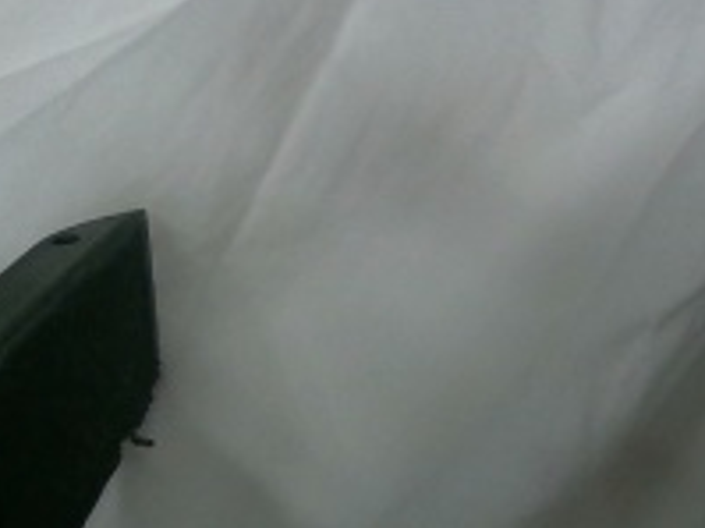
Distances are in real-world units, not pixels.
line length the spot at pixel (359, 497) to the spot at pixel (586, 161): 7 centimeters
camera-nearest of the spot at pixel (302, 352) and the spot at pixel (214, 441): the spot at pixel (214, 441)
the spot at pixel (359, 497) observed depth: 12 centimeters
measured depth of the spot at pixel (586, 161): 14 centimeters
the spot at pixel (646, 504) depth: 10 centimeters
